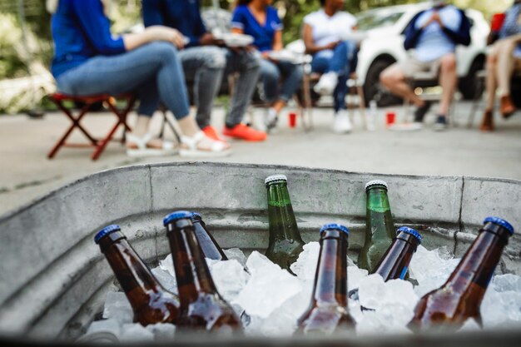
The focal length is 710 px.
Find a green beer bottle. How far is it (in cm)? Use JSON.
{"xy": [281, 224], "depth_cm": 97.9}
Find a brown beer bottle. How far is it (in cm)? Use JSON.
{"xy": [195, 280], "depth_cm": 82.1}
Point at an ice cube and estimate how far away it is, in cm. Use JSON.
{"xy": [266, 286], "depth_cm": 86.9}
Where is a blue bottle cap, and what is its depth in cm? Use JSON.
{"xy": [334, 227], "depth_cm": 83.1}
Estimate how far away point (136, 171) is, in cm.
92.0
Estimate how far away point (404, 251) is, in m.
0.926
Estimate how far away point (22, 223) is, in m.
0.744
